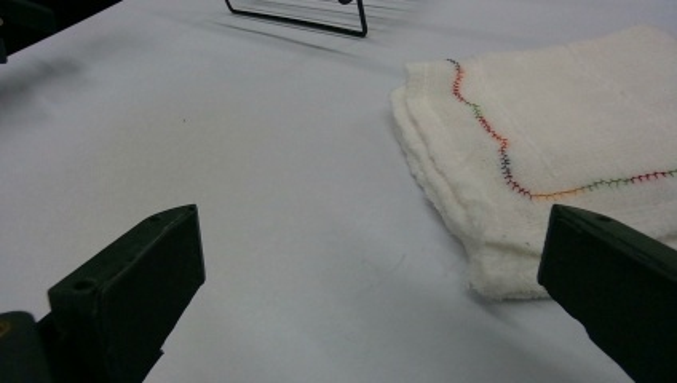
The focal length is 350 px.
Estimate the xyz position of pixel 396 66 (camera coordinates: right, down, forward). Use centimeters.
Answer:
(4.2, -8.9, 24.7)

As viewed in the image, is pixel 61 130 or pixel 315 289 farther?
pixel 61 130

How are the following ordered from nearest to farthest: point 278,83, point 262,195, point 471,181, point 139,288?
point 139,288 → point 471,181 → point 262,195 → point 278,83

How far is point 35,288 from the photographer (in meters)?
0.187

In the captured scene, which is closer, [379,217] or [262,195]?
[379,217]

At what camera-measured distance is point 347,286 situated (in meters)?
0.148

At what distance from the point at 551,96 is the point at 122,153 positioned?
28.6 centimetres

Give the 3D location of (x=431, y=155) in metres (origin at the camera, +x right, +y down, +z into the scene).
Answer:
(0.049, -0.019, 0.182)

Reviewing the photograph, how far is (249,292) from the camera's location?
15.6 cm

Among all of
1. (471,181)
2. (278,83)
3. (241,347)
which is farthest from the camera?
(278,83)

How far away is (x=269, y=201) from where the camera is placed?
0.190m

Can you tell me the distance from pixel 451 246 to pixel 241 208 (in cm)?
11.1

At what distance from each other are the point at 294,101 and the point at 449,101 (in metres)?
0.106

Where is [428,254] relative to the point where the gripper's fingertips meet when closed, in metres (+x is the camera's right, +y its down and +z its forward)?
(0.030, 0.021, 0.036)

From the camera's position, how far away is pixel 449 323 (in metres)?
0.129

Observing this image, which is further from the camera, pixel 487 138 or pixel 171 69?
pixel 171 69

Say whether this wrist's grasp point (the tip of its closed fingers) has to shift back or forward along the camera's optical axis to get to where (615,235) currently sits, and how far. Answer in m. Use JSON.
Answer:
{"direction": "back", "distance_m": 0.042}

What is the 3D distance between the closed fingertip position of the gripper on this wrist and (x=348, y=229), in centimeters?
5.5

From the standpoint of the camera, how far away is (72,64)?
1.323 feet

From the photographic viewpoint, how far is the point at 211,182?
211 millimetres

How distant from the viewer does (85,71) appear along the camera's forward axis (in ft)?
1.245

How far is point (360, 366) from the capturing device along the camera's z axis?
0.414ft

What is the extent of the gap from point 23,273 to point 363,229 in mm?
196

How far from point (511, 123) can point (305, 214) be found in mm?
120

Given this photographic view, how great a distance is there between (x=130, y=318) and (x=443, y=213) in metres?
0.129

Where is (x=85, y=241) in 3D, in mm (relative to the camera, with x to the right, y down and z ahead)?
(-148, 30, 202)

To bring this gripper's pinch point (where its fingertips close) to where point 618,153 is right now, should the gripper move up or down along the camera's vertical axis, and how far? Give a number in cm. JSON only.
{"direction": "up", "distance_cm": 2.4}
